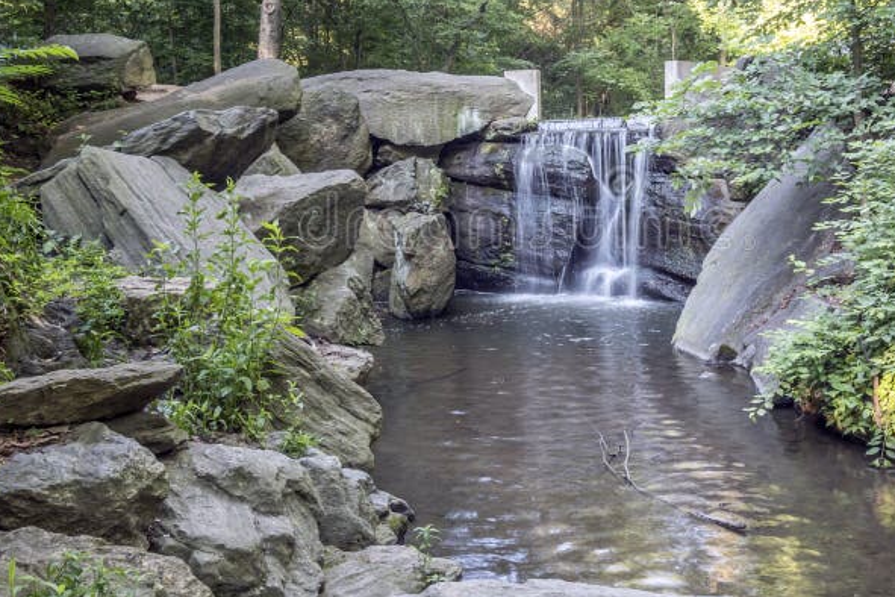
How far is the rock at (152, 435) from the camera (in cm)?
351.0
